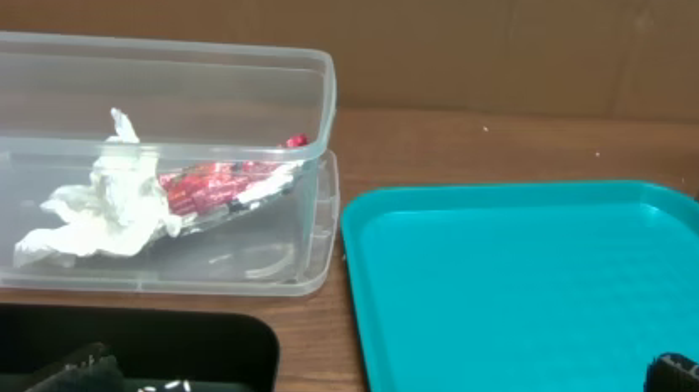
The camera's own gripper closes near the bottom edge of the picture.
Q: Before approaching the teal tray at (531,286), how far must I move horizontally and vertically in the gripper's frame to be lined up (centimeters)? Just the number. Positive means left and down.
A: -9.9, 15.5
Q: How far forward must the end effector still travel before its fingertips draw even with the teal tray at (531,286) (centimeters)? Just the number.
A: 23.1
